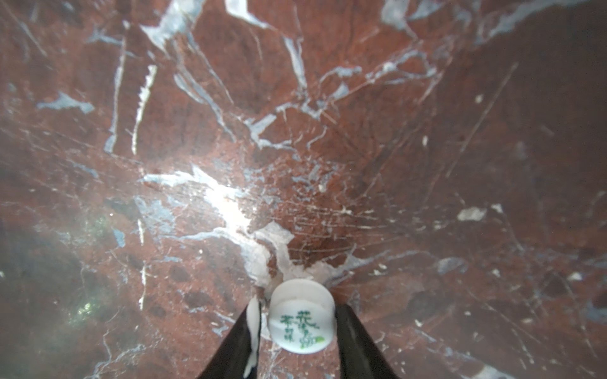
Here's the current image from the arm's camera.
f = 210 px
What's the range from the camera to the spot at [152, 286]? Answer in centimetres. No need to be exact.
It's about 10 cm away.
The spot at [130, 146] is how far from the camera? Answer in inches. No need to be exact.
I'd say 3 in.
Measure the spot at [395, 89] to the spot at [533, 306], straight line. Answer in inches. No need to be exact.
Roughly 4 in.
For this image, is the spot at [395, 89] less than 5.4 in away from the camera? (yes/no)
yes
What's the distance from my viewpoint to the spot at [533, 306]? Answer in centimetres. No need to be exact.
I'd say 9 cm.
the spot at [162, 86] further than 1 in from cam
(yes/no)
yes
